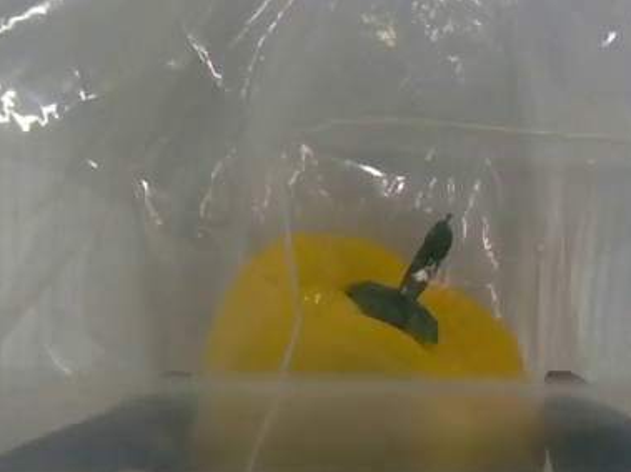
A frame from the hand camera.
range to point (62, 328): 18.0 centimetres
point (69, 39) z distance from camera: 17.5 centimetres
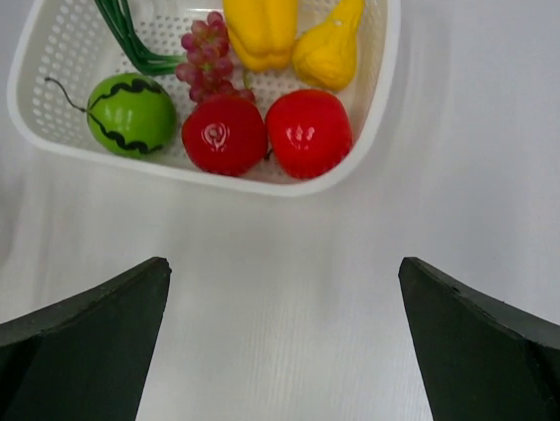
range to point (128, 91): 35.9 centimetres
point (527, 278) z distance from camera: 34.4 centimetres
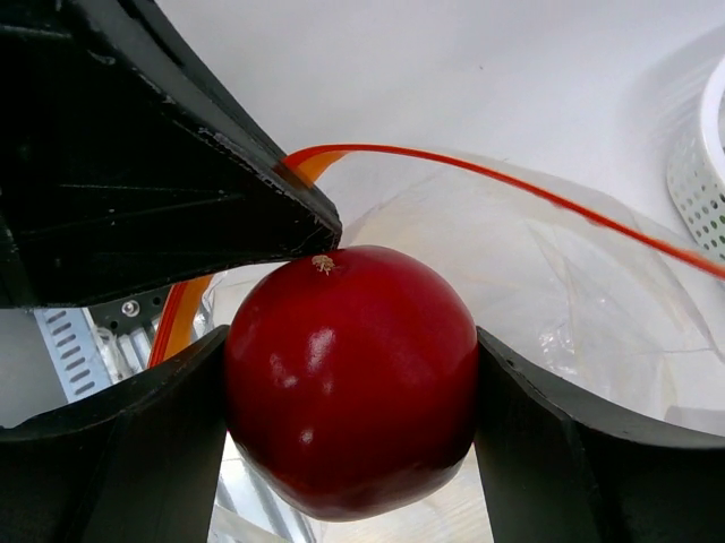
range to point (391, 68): 38.4 centimetres
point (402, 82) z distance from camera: 38.1 centimetres
